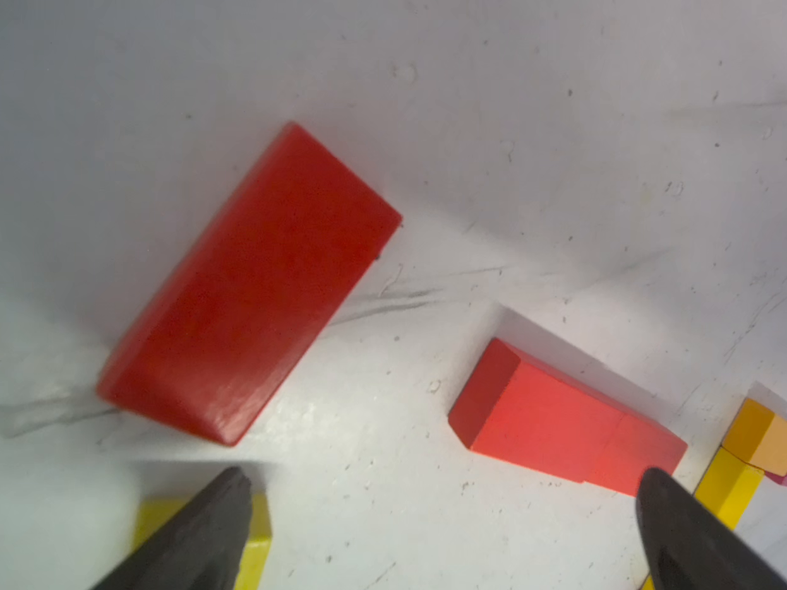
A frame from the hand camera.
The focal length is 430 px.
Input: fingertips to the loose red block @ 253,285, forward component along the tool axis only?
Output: approximately 0.4 inches
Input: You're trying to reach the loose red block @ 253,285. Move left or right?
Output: left
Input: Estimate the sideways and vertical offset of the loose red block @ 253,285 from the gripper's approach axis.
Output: left: 1.5 inches, up: 1.7 inches
